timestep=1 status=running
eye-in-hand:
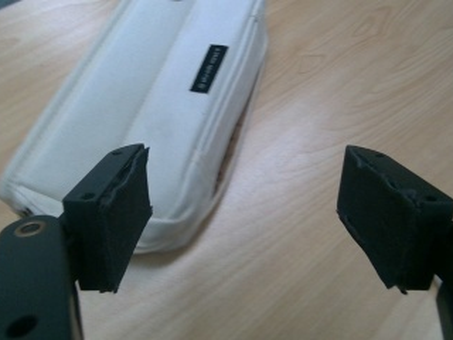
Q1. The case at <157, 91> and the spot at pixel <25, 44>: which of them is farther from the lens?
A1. The spot at pixel <25, 44>

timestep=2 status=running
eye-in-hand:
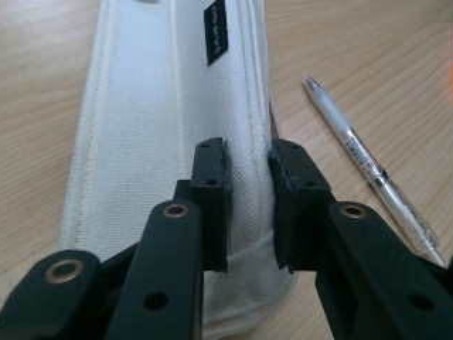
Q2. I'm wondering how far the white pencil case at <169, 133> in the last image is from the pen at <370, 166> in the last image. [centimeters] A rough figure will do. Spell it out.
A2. Twelve centimetres

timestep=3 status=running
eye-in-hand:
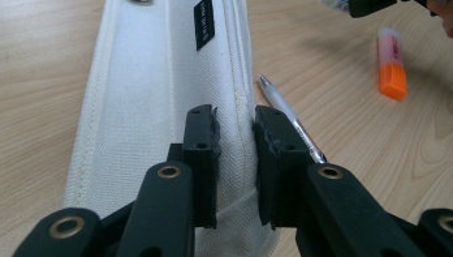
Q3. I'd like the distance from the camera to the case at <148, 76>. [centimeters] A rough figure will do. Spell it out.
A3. Twenty centimetres

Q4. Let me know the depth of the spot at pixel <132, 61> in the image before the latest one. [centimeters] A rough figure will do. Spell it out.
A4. Twenty centimetres

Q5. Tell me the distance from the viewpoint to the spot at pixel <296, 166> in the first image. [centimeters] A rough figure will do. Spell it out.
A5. Twenty-one centimetres

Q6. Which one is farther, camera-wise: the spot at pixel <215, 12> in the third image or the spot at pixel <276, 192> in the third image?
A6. The spot at pixel <215, 12> in the third image

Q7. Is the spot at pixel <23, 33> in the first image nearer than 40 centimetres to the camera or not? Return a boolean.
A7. True

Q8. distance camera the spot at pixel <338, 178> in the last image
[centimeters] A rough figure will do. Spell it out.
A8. Seven centimetres

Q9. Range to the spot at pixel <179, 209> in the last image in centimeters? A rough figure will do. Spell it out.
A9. Six centimetres

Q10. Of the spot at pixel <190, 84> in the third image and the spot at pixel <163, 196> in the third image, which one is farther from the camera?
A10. The spot at pixel <190, 84> in the third image

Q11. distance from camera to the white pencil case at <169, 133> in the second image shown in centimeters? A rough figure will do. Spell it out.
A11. Eighteen centimetres

